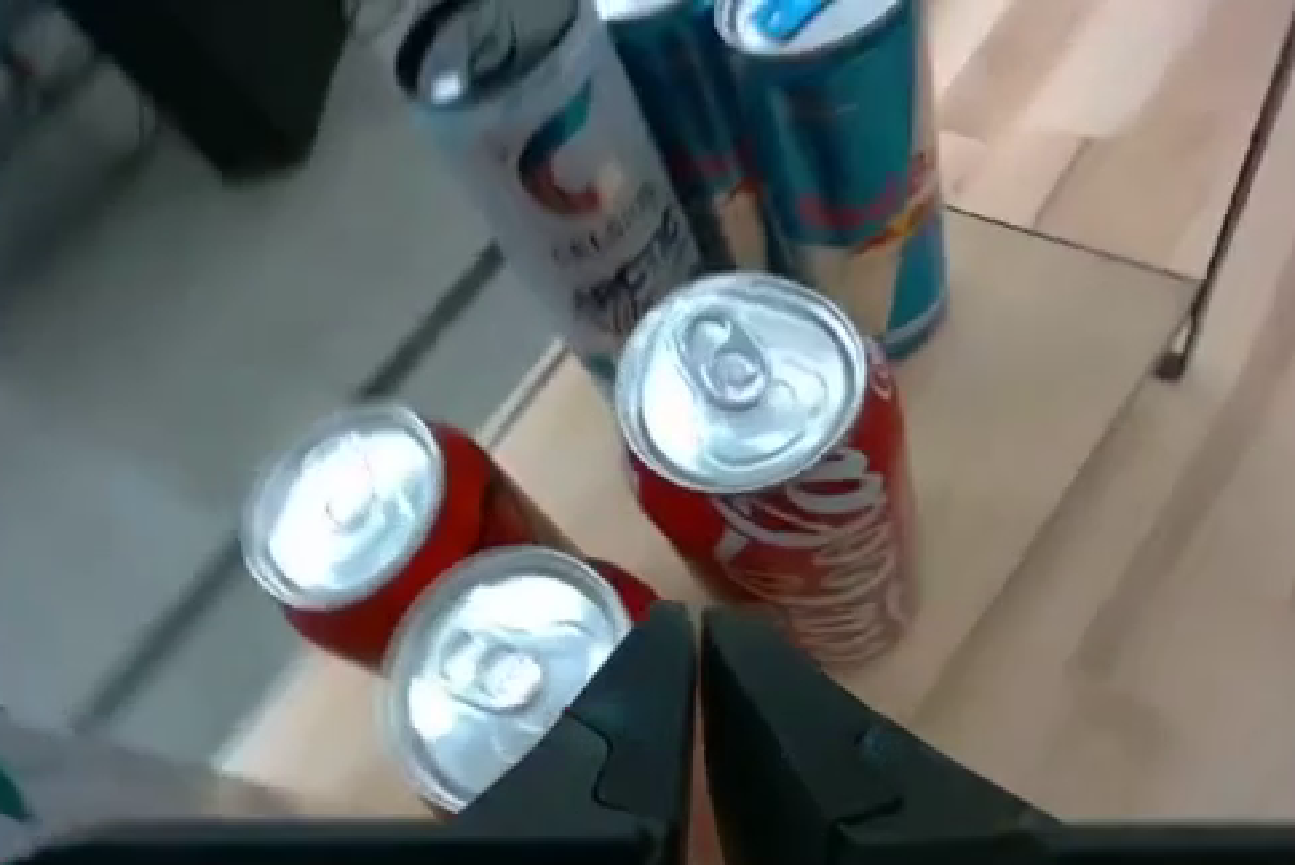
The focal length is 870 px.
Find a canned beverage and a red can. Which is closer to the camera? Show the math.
Canned beverage: pixel (753, 400), depth ≈ 17.7 cm
Red can: pixel (383, 499), depth ≈ 20.3 cm
Depths: 17.7 < 20.3
Answer: canned beverage
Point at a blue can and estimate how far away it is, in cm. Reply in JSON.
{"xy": [670, 49], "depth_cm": 24.0}
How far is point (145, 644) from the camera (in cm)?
160.9
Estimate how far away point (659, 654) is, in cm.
8.8
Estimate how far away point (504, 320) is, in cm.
165.7
